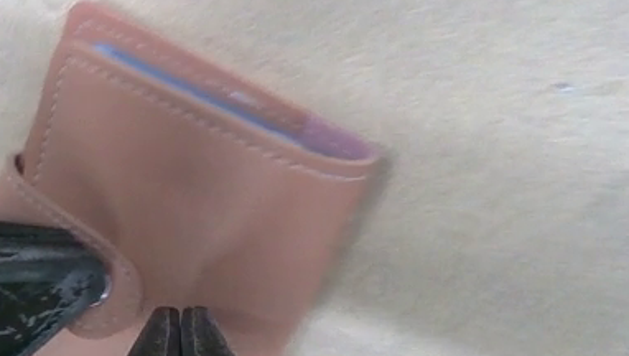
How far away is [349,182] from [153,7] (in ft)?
0.191

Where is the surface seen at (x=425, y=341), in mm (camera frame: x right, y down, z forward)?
(25, 38, 170)

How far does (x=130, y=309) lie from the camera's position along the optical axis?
6.78 inches

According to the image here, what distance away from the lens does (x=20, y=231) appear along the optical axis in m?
0.139

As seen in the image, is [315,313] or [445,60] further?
[315,313]

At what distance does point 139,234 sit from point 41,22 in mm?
55

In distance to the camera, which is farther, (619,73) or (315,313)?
(315,313)

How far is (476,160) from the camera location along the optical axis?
157 millimetres

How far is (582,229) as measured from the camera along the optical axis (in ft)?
0.516

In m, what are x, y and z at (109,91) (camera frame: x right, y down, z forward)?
(-0.047, -0.020, 0.160)

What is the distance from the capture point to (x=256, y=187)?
16.0 centimetres

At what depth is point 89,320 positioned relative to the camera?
17.1 centimetres

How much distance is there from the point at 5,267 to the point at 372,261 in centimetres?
8.2

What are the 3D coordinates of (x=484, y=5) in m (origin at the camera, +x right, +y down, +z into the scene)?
(0.032, -0.033, 0.149)

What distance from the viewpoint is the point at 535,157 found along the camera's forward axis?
0.155 m

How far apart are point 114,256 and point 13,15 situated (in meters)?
0.063

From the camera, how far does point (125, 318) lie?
0.174 metres

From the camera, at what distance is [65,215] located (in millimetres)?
166

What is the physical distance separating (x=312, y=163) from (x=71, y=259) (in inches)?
2.18

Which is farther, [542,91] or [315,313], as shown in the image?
[315,313]

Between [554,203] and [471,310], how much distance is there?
29mm
